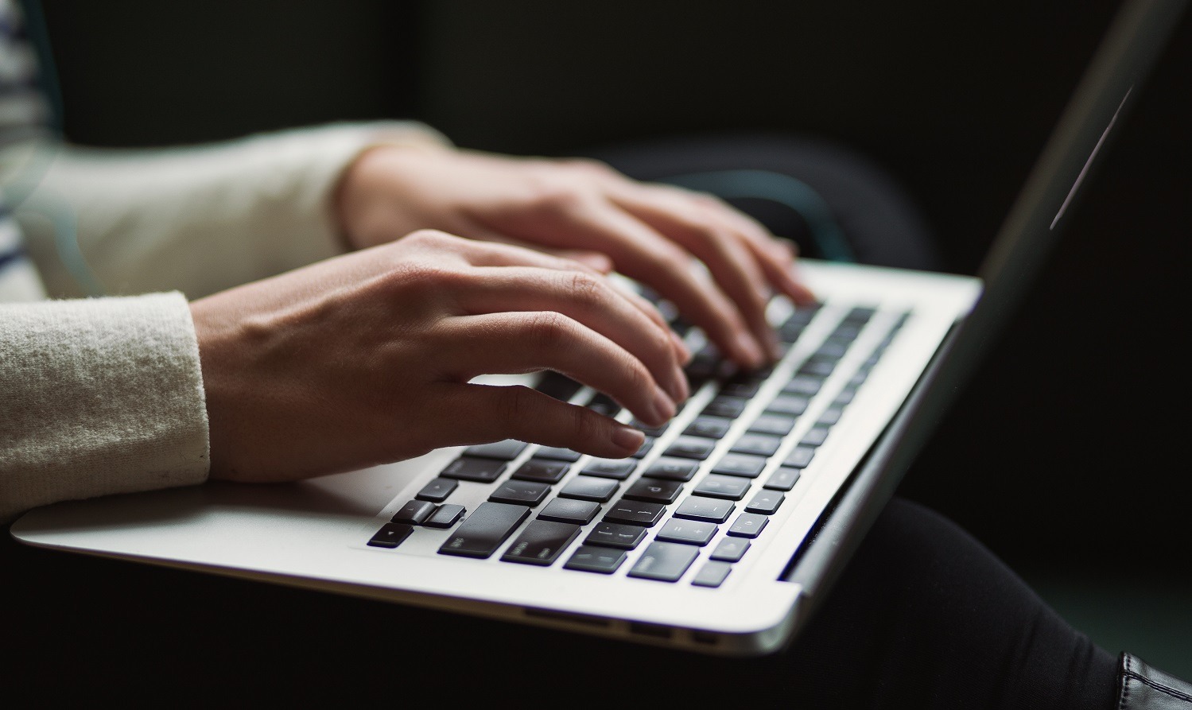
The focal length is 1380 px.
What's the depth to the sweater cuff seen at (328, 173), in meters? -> 0.65 meters.
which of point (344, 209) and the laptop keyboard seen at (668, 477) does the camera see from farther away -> Point (344, 209).
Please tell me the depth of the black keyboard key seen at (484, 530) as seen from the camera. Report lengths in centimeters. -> 42 centimeters.
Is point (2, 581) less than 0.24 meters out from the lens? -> Nope.
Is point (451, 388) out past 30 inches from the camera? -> Nope.
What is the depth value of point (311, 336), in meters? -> 0.45 meters.
